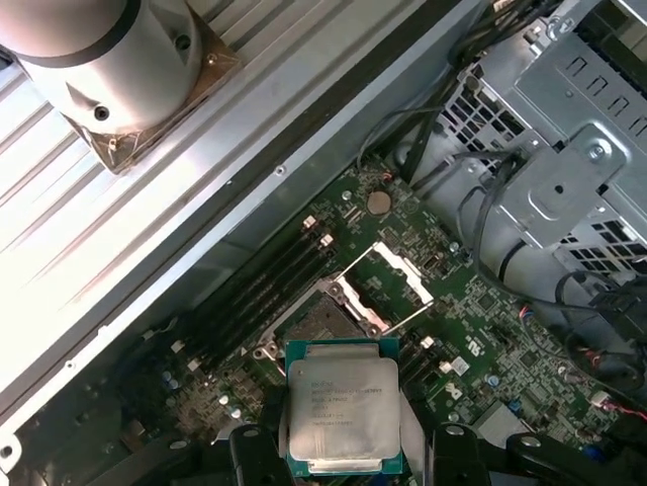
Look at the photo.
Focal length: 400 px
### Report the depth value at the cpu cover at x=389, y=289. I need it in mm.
Approximately 338 millimetres.

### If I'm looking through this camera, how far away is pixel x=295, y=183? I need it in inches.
Approximately 10.5 inches.

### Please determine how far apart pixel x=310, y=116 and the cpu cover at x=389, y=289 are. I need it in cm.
Approximately 18.3 centimetres.

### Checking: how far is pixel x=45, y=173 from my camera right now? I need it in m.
Approximately 0.380 metres.

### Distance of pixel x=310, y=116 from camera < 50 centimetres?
Yes.

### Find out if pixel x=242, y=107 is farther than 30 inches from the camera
No.

